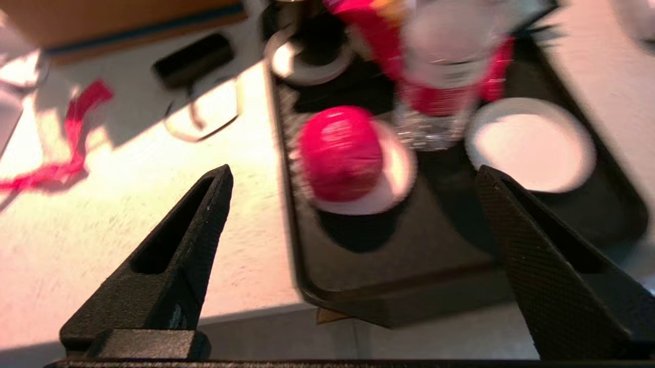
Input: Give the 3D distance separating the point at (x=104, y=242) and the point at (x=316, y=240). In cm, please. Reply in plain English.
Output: Straight-line distance, the point at (x=104, y=242) to the point at (x=316, y=240): 21.8 centimetres.
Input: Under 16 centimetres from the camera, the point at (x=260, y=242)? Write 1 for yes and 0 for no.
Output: 0
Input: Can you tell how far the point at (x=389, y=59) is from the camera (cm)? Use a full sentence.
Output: Looking through the camera, the point at (x=389, y=59) is about 33.5 centimetres away.
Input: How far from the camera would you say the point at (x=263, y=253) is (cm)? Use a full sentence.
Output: The range from the camera to the point at (x=263, y=253) is 31.7 centimetres.
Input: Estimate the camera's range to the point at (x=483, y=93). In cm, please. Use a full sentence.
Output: The point at (x=483, y=93) sits 32.7 centimetres from the camera.
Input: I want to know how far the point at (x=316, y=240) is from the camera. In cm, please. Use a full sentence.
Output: Seen from the camera, the point at (x=316, y=240) lies at a depth of 30.7 centimetres.
